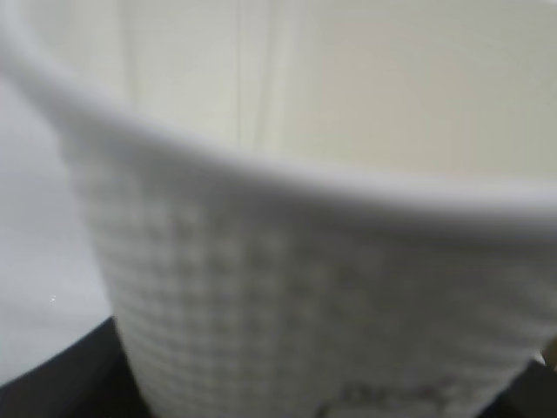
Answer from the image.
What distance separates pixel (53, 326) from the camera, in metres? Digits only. 0.208
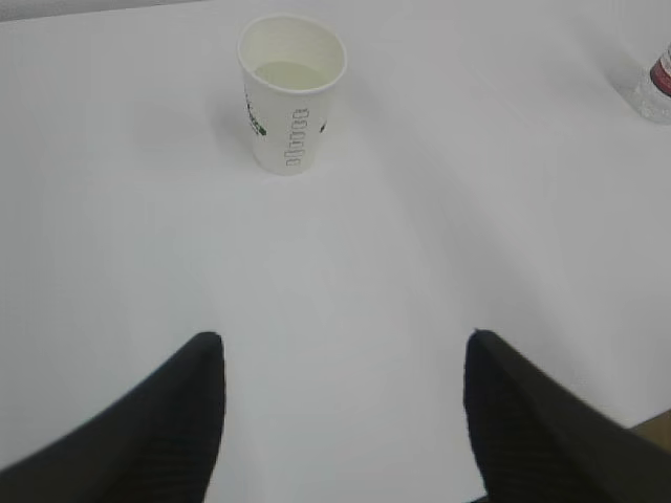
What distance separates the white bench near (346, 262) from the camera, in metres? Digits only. 0.433
